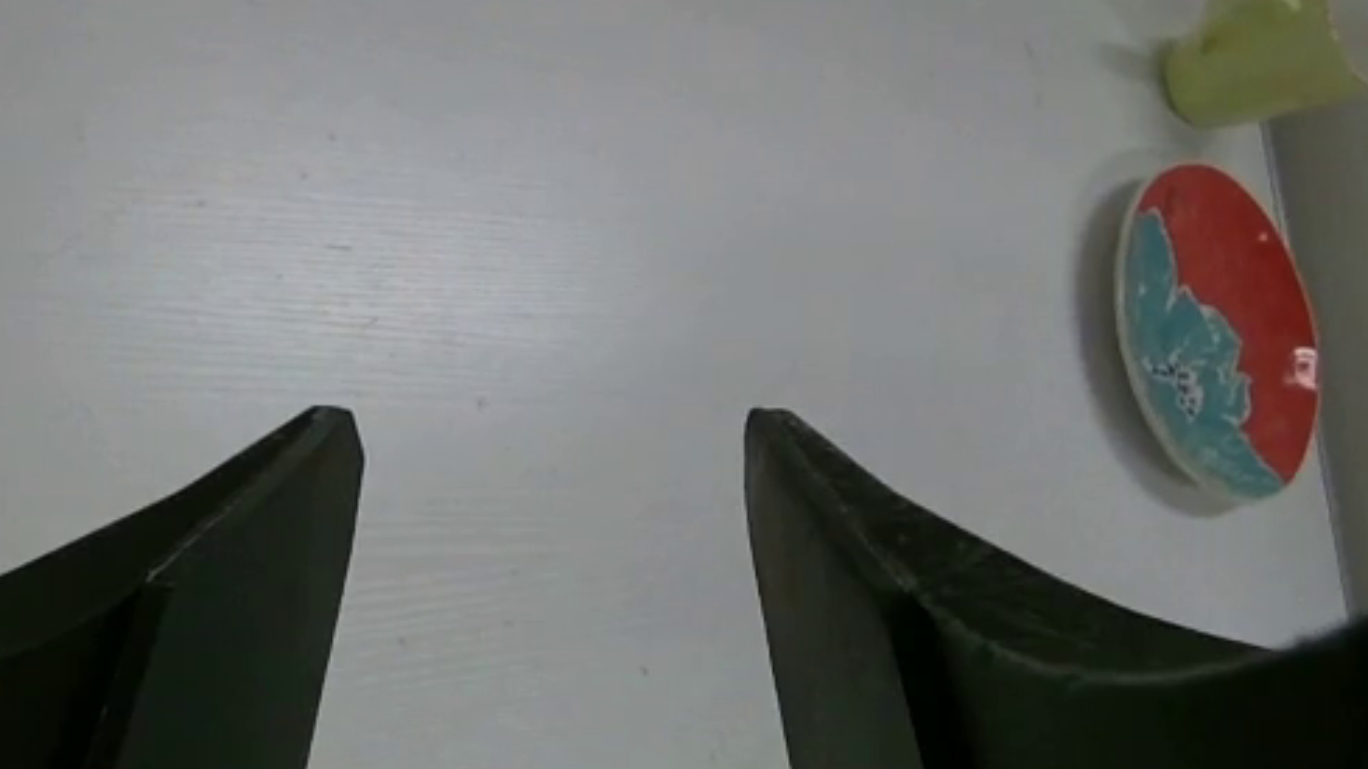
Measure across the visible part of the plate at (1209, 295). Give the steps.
True span ≈ 20.7 cm
Edge pixels: (1176, 169), (1258, 495)
Span in pixels = √((1258 - 1176)² + (495 - 169)²) = 336 px
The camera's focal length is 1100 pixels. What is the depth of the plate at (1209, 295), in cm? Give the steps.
Depth = focal length · true span / span in pixels = 1100 · 20.7 / 336 = 67.8 cm
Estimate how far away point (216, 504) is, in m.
0.10
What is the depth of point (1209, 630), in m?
0.66
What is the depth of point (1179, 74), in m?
0.72
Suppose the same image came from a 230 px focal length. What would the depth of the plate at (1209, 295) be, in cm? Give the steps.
Depth = focal length · true span / span in pixels = 230 · 20.7 / 336 = 14.2 cm
